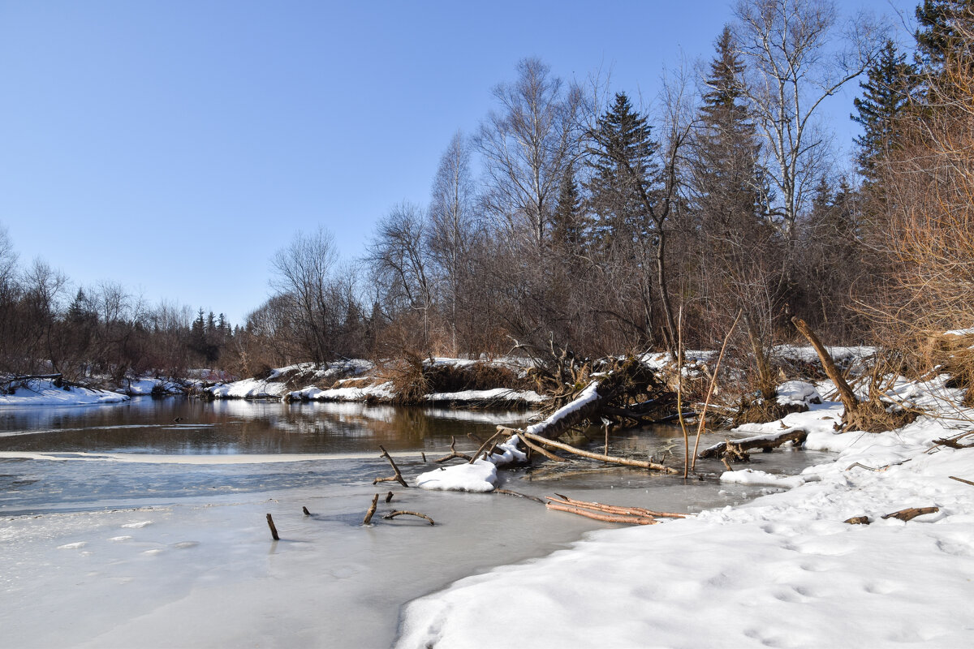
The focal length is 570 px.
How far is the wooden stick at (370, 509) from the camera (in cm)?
453.5
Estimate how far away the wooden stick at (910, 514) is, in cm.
361.3
